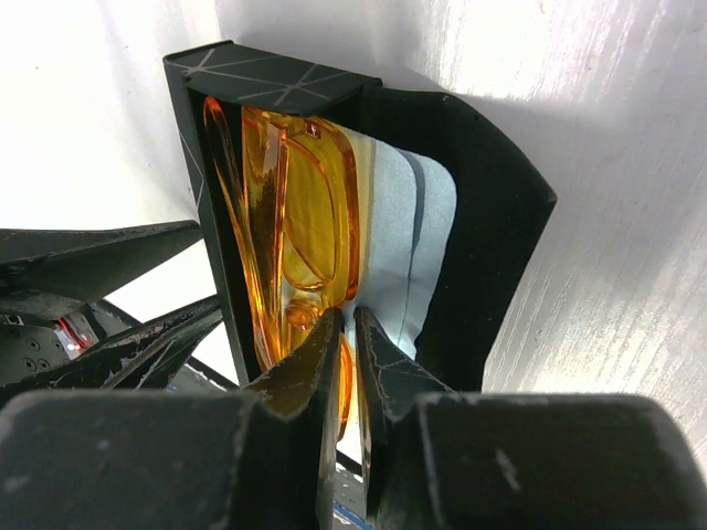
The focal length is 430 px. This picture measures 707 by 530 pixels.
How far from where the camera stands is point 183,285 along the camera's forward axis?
0.247m

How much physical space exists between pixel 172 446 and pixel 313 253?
0.107 metres

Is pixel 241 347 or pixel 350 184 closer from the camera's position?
pixel 350 184

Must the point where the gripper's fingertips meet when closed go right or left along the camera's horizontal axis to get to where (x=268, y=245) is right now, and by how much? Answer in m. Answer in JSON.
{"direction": "left", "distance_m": 0.025}

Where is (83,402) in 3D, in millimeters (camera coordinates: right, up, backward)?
(-22, -11, -34)

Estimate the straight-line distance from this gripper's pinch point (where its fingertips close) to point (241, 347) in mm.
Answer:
48

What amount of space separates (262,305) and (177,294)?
13.3 cm

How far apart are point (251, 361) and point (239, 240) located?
0.060 meters

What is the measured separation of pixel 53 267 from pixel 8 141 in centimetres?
20.1

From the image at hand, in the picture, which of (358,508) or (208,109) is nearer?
(208,109)

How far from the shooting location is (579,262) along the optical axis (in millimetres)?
103

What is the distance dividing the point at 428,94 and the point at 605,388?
92 mm

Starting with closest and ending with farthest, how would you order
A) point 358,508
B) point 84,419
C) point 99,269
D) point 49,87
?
point 84,419, point 99,269, point 49,87, point 358,508

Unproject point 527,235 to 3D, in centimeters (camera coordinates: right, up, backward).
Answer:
(4.1, 0.7, -10.2)

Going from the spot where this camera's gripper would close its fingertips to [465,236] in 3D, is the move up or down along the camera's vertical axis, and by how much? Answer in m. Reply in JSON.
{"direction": "up", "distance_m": 0.025}

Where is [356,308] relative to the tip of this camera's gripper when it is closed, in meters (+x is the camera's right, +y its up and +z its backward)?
(0.003, 0.003, 0.005)

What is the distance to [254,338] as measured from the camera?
166 mm

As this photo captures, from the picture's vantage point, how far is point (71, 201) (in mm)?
279

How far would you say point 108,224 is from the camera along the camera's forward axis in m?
0.263

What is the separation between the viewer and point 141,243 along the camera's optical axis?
172mm

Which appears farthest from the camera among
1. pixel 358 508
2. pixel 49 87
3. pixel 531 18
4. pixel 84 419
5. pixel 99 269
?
pixel 358 508

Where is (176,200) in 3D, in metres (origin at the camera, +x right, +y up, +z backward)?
(-0.082, 0.030, -0.198)

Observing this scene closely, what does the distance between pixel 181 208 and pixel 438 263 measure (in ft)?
0.430

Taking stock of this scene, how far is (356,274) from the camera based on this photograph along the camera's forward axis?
0.139 meters

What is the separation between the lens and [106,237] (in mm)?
162

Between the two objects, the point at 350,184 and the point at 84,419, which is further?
the point at 350,184

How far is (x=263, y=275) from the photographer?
0.472 ft
